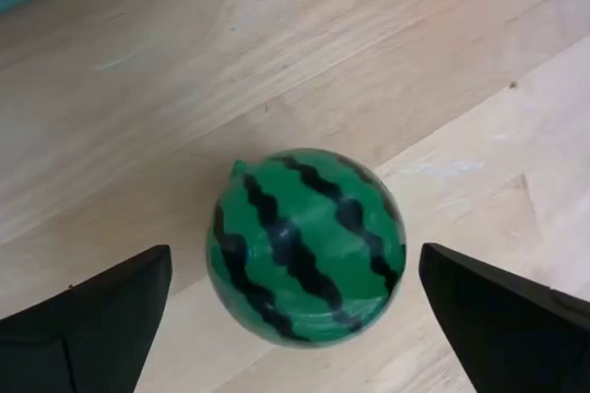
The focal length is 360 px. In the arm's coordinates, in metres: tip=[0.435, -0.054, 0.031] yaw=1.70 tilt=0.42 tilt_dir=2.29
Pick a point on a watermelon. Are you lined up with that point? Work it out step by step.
Watermelon: pixel (305, 246)
Spot straight below the gripper: (295, 258)
Gap right in the image ≈ -0.007 m (measured parallel to the ground, though from here the point appears right of the landing spot)
Gap up in the image ≈ 0.009 m
Image right, in the arm's axes = (cos(yaw), sin(yaw)) = (cos(1.70), sin(1.70)) = (-0.129, 0.992)
Image up, in the arm's axes = (-sin(yaw), cos(yaw)) = (-0.992, -0.129)
Move = gap right × image right + gap up × image up = -0.007 × (-0.129, 0.992) + 0.009 × (-0.992, -0.129) = (-0.008, -0.008) m
Target = tip + move = (0.435, -0.054) + (-0.008, -0.008) = (0.427, -0.062) m
Length of the move = √((-0.008)² + (-0.008)²) = 0.011 m
Lined up (within 0.02 m)? 0.011 < 0.02, so yes
